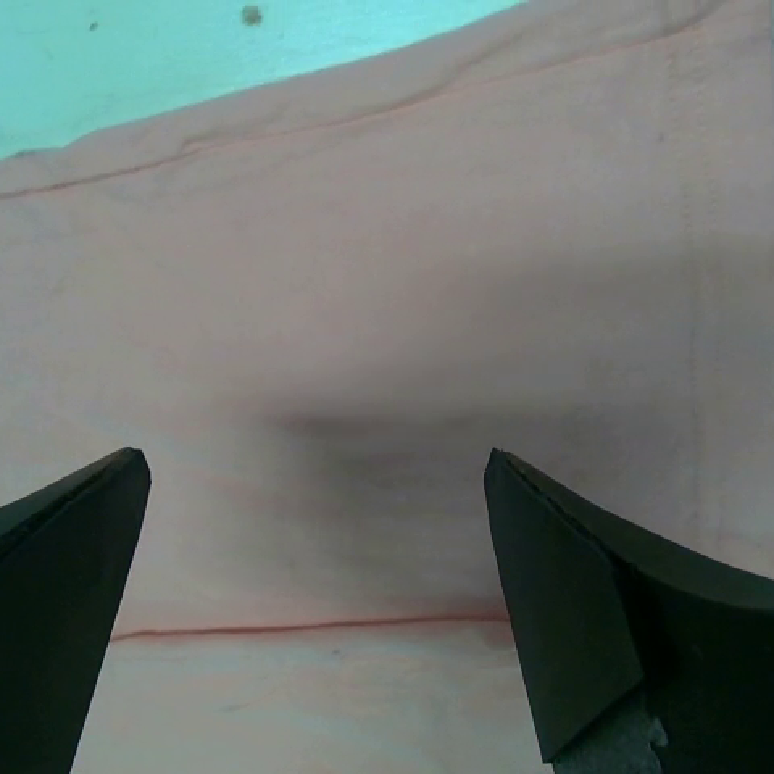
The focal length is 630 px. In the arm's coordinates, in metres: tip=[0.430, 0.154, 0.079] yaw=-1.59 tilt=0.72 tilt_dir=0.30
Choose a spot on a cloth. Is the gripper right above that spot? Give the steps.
Cloth: pixel (326, 286)
Going straight down, the gripper lands at: (375, 407)
Gap right in the image ~ -0.017 m
Gap up in the image ~ 0.040 m
Image right, in the arm's axes = (cos(yaw), sin(yaw)) = (cos(-1.59), sin(-1.59)) = (-0.019, -1.000)
Image up, in the arm's axes = (-sin(yaw), cos(yaw)) = (1.000, -0.019)
Move = gap right * image right + gap up * image up = -0.017 * (-0.019, -1.000) + 0.040 * (1.000, -0.019) = (0.040, 0.016) m
Target = tip + move = (0.430, 0.154) + (0.040, 0.016) = (0.470, 0.170) m
Length of the move = sqrt(0.040**2 + 0.016**2) = 0.043 m
Lined up (within 0.02 m)? 0.043 >= 0.02, so no
